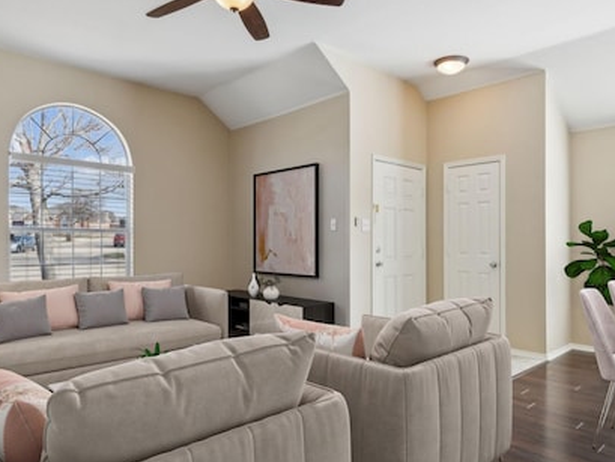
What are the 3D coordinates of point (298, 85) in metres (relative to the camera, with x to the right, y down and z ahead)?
(-0.09, -1.52, 4.97)

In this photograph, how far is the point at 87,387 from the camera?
3.28ft

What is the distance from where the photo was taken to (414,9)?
3.71m

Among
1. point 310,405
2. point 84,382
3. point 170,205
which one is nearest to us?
point 84,382

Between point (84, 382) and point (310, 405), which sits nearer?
point (84, 382)

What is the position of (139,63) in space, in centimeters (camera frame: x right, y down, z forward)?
(-171, -169, 487)

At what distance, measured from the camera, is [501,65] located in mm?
4782

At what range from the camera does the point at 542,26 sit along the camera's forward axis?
394cm

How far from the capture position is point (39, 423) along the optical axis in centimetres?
111

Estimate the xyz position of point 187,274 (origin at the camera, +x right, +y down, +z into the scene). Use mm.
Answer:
(-1483, 542, 5826)

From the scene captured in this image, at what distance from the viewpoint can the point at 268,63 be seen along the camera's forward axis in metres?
4.89

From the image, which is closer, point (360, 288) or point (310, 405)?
point (310, 405)

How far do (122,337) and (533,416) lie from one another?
3.06 meters

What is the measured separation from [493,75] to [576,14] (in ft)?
4.02

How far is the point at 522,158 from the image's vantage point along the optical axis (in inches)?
189

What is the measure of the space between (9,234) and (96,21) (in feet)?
7.18

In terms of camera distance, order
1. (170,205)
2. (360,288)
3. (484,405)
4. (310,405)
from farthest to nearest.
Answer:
(170,205)
(360,288)
(484,405)
(310,405)

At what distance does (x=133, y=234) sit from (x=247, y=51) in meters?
2.39

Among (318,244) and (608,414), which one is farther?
(318,244)

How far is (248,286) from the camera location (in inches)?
219

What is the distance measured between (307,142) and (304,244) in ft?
3.68

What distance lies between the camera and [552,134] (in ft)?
15.8

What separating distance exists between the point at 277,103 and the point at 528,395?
12.6 ft
